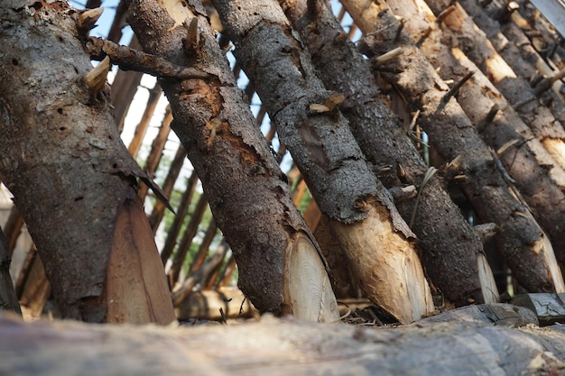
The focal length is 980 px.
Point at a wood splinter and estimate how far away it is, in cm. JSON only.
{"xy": [452, 92], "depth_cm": 140.5}
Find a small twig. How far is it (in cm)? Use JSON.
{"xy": [139, 60], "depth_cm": 105.2}
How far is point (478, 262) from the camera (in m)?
1.23
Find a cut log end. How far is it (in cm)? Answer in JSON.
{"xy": [136, 272], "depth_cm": 92.7}
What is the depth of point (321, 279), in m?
1.05
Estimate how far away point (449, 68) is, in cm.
156.1
